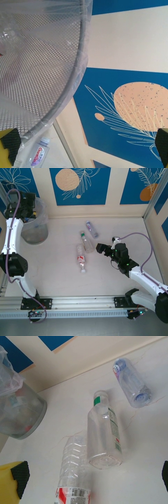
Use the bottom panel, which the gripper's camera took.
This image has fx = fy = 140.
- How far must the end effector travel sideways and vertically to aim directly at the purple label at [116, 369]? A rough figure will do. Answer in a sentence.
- Shift 56 millimeters to the right and 28 millimeters up.
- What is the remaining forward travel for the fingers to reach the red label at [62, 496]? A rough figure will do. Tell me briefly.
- About 85 millimeters, forward only.
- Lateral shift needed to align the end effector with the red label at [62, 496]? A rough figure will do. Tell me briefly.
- Just about 57 millimeters to the left.
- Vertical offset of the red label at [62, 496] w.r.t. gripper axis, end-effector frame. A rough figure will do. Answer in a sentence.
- You need 157 millimeters down.
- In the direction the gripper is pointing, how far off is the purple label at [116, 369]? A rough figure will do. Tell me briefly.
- About 324 millimeters.
